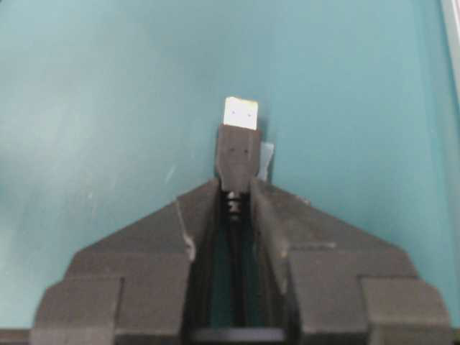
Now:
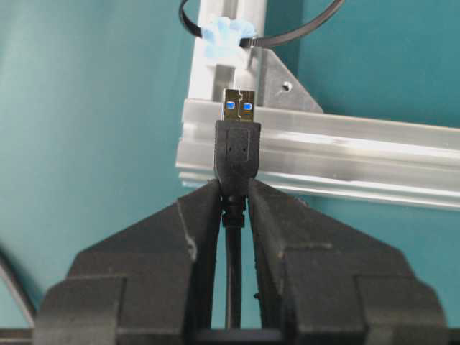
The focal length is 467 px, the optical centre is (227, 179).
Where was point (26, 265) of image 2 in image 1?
out of view
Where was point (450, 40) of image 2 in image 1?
out of view
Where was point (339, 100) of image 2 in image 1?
out of view
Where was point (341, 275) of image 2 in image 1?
on the gripper
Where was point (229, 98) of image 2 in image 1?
moved
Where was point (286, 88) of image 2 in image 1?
out of view
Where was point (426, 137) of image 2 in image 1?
out of view
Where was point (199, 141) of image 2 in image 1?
out of view
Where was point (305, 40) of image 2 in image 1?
out of view
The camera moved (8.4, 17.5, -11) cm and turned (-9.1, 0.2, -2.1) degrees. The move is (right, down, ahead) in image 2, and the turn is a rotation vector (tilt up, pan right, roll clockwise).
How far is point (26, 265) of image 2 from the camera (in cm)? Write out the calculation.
Match in image 1: out of view, so can't triangulate
Depth by eye ≈ 20.5 cm
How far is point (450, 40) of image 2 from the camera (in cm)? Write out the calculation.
Match in image 1: out of view, so can't triangulate
Depth by eye ≈ 24.1 cm
